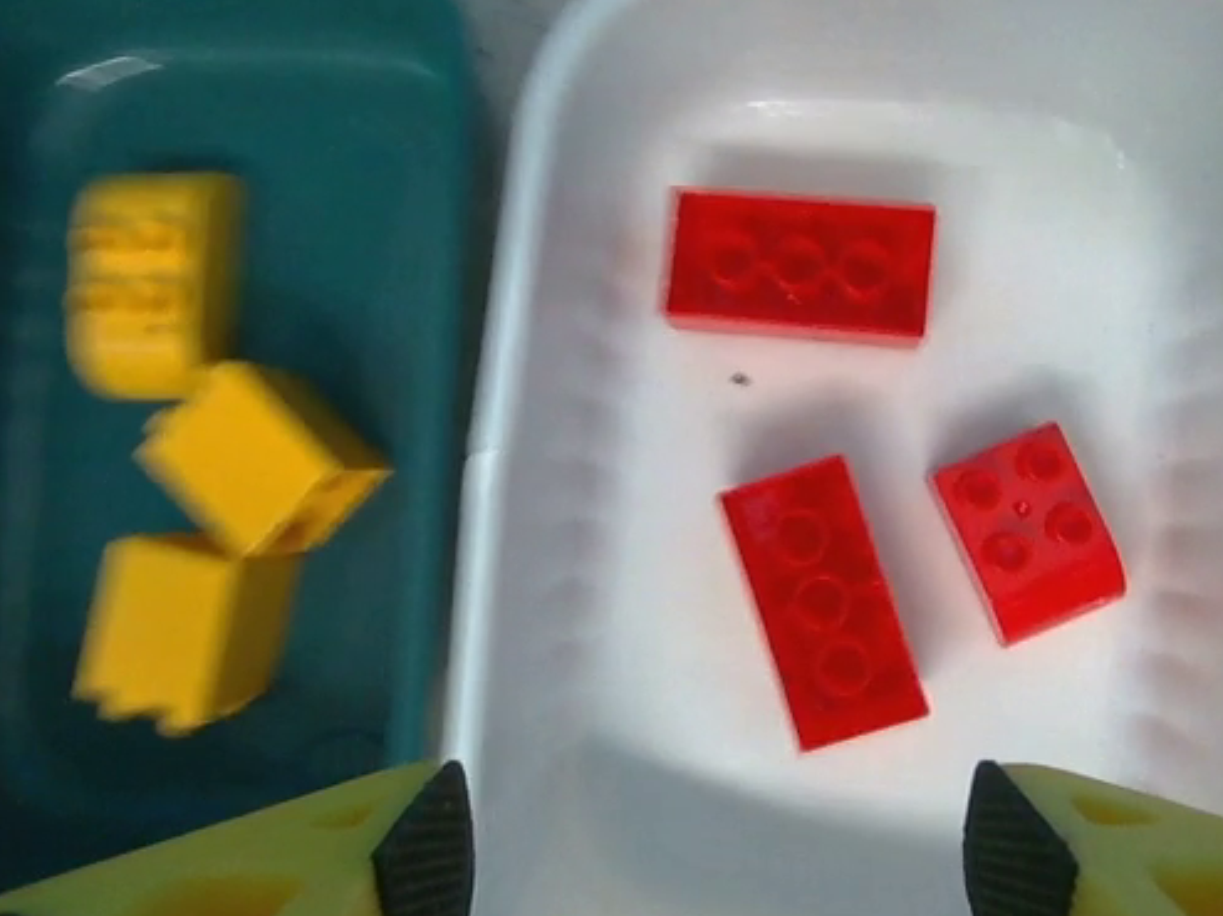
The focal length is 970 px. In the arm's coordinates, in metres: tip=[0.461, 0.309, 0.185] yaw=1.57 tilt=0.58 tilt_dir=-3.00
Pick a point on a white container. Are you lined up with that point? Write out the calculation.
White container: at (528, 345)
Spot straight below the gripper: (770, 667)
Offset right in the picture: about -0.048 m
Offset up in the picture: about 0.070 m
Picture right, in the arm's axes = (cos(yaw), sin(yaw)) = (cos(1.57), sin(1.57)) = (0.001, 1.000)
Picture up, in the arm's axes = (-sin(yaw), cos(yaw)) = (-1.000, 0.001)
Move = offset right * picture right + offset up * picture up = -0.048 * (0.001, 1.000) + 0.070 * (-1.000, 0.001) = (-0.070, -0.048) m
Goal = tip + move = (0.461, 0.309) + (-0.070, -0.048) = (0.391, 0.261) m
Length of the move = sqrt((-0.070)^2 + (-0.048)^2) = 0.085 m
Lined up (within 0.02 m)? 0.085 >= 0.02, so no
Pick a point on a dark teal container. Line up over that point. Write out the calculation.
Dark teal container: at (8, 97)
Spot straight below the gripper: (770, 667)
Offset right in the picture: about -0.203 m
Offset up in the picture: about 0.151 m
Picture right, in the arm's axes = (cos(yaw), sin(yaw)) = (cos(1.57), sin(1.57)) = (0.001, 1.000)
Picture up, in the arm's axes = (-sin(yaw), cos(yaw)) = (-1.000, 0.001)
Move = offset right * picture right + offset up * picture up = -0.203 * (0.001, 1.000) + 0.151 * (-1.000, 0.001) = (-0.151, -0.203) m
Goal = tip + move = (0.461, 0.309) + (-0.151, -0.203) = (0.310, 0.106) m
Length of the move = sqrt((-0.151)^2 + (-0.203)^2) = 0.253 m
Lined up before moving (within 0.02 m)? 0.253 >= 0.02, so no
